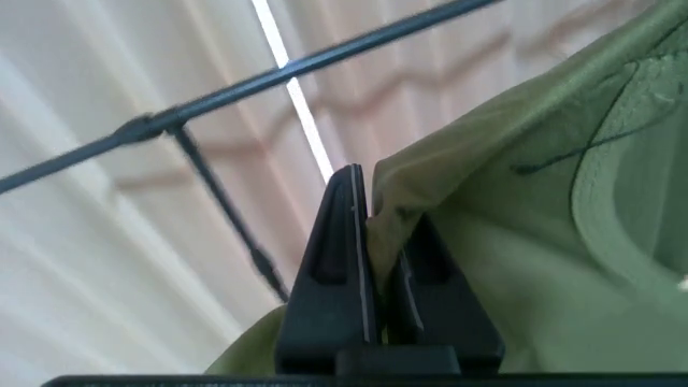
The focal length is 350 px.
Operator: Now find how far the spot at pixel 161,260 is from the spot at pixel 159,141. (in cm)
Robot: Roughly 29.3 cm
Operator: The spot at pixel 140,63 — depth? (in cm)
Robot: Roughly 57.1 cm
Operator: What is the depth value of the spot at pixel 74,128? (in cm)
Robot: Roughly 61.1 cm
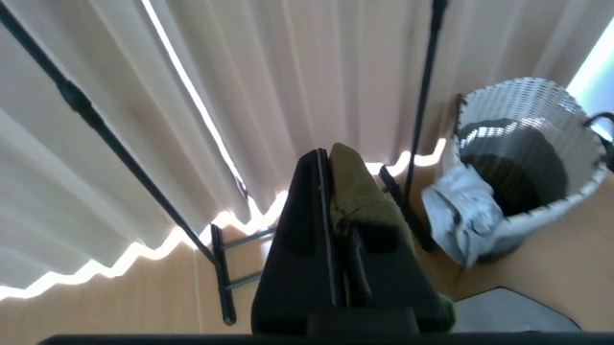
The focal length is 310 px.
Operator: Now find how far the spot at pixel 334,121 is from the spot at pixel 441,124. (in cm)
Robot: Roughly 44.8 cm
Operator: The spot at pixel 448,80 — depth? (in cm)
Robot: Roughly 101.4 cm
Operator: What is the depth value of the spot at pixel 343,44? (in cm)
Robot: Roughly 81.5 cm
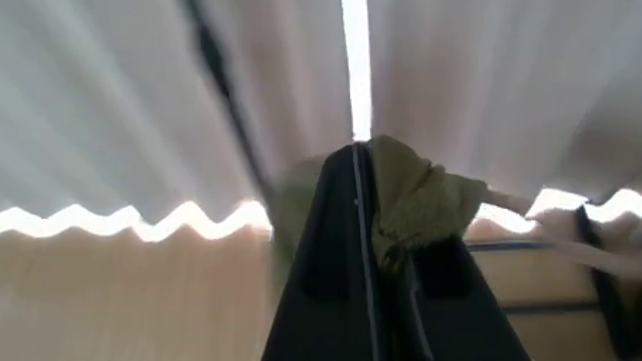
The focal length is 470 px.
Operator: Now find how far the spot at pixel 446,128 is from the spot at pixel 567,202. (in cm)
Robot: Roughly 46.4 cm
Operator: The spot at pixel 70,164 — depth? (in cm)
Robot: Roughly 107.2 cm
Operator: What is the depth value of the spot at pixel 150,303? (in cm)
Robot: Roughly 125.2 cm
